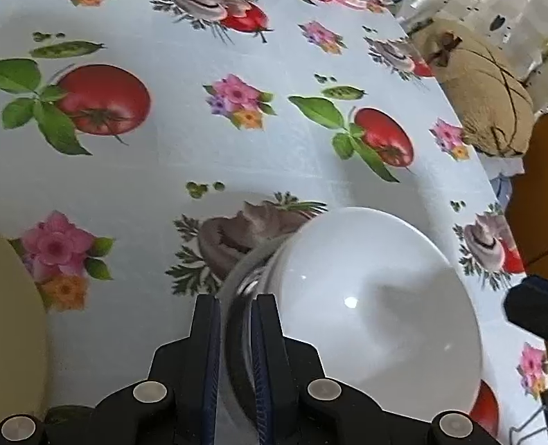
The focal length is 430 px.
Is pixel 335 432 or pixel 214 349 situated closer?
pixel 335 432

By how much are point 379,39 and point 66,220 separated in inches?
16.93

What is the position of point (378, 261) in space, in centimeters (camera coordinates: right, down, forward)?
(5.1, 1.9, 20.2)

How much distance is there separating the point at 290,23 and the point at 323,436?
1.363ft

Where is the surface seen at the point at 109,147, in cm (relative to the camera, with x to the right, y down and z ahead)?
(-10.1, -4.6, 24.7)

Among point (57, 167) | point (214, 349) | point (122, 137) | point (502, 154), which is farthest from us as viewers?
point (502, 154)

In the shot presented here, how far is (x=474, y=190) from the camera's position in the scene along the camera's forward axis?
402 millimetres

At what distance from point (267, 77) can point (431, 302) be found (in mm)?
231

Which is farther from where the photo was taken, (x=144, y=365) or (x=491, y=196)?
(x=491, y=196)

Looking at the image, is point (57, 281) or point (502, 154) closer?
point (57, 281)

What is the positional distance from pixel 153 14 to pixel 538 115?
35.65 inches

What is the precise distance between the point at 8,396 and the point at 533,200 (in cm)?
114.4

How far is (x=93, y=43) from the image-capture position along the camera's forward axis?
0.28m

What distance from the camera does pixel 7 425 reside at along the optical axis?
0.204 ft

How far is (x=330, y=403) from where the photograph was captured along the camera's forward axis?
0.253 feet

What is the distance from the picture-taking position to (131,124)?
26.2cm

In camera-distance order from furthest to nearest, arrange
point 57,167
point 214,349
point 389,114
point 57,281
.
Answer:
point 389,114 > point 57,167 > point 57,281 > point 214,349

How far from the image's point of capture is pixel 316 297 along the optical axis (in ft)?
0.61

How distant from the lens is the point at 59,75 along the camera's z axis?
25.4cm

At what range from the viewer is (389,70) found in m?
0.45

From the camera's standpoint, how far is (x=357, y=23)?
18.84 inches

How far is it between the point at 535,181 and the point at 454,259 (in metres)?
0.82

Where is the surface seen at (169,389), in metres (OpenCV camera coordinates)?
(-0.020, 0.034, 0.080)
